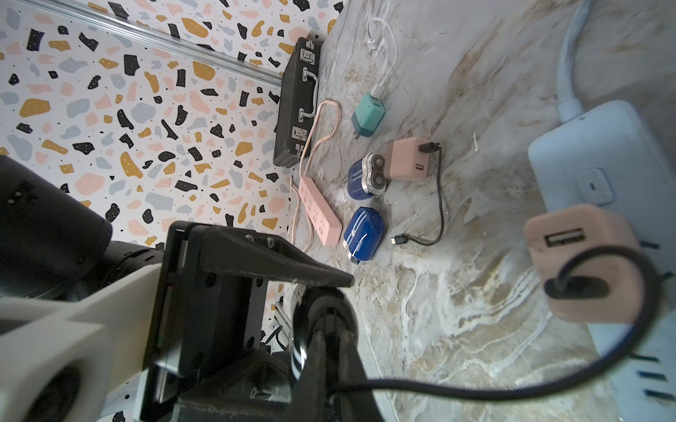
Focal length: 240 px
Subtracting the camera distance of the teal adapter at <367, 115> from that of the peach USB adapter at <585, 263>, is the result negative or positive?
Negative.
Is the peach USB adapter at <585, 263>'s pixel column index in the image higher than the teal adapter at <367, 115>'s?
Yes.
Which would a tape measure from the camera show a smaller reading for, the white power strip or the teal adapter at <367, 115>?
The white power strip.
If the robot turned its wrist camera as little as possible so that the white power strip ended up dead centre, would it turn right or left?
Right.
To push the teal adapter at <367, 115> toward the white power strip, which side of the teal adapter at <367, 115> does my hand go on, right or left, from the camera's view?
Left.
